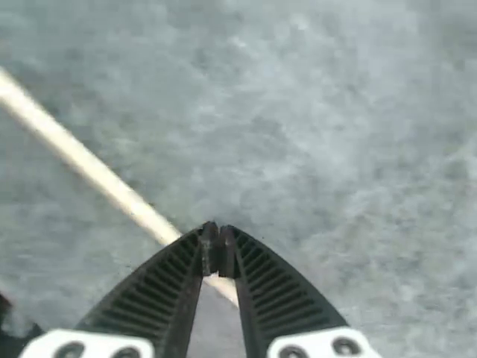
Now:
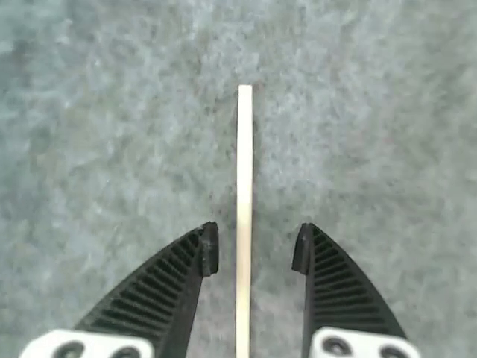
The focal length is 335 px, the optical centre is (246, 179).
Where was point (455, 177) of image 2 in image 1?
out of view
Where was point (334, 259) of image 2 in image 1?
on the gripper
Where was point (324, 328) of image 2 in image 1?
on the gripper
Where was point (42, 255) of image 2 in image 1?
[204, 84]
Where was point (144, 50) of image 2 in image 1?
out of view
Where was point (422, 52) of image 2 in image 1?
out of view
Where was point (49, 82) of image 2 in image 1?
out of view
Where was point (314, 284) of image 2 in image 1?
on the gripper
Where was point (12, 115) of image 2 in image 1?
out of view
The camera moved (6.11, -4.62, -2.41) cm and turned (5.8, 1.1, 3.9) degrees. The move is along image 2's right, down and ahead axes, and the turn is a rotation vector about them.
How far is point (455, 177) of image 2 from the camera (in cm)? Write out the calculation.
In image 1: out of view, so can't triangulate
Depth by eye ≈ 12.7 cm
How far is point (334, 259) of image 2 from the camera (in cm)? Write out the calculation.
In image 1: it moves with the camera, so can't triangulate
Depth by eye ≈ 10.4 cm
